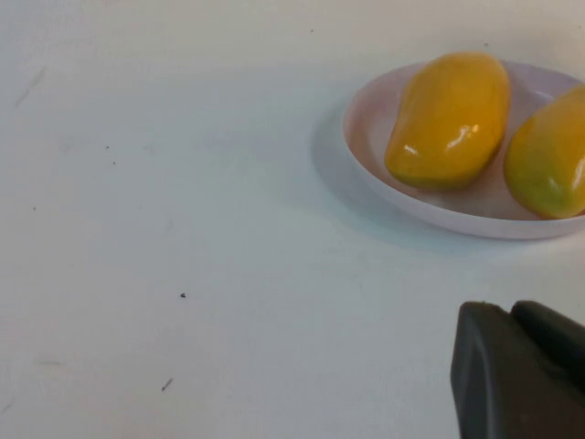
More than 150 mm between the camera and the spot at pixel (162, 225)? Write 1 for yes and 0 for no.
1

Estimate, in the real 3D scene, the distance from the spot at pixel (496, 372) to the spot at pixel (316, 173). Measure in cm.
About 28.3 cm.

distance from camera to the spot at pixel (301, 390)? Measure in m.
Depth: 0.243 m.

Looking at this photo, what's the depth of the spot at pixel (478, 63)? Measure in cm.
Its depth is about 32.8 cm.

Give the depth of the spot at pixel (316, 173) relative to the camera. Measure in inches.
I'd estimate 14.1 in.

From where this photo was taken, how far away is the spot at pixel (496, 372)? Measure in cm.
I'd estimate 8.3 cm.

